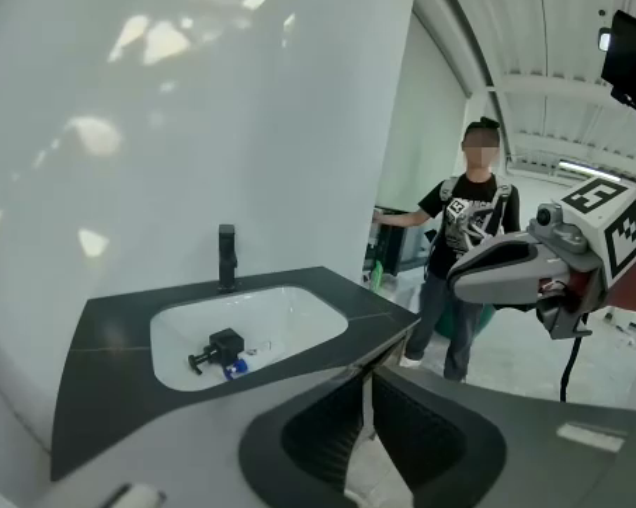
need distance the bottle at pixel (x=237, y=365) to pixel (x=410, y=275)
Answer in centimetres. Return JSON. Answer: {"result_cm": 174}
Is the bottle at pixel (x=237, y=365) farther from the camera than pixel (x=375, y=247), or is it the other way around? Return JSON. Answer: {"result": "pixel (x=375, y=247)"}
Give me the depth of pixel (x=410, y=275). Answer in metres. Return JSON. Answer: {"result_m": 1.85}
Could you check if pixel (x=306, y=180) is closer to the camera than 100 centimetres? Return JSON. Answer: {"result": true}
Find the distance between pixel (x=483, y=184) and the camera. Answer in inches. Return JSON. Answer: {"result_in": 37}
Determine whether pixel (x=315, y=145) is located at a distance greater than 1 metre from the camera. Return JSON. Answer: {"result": false}
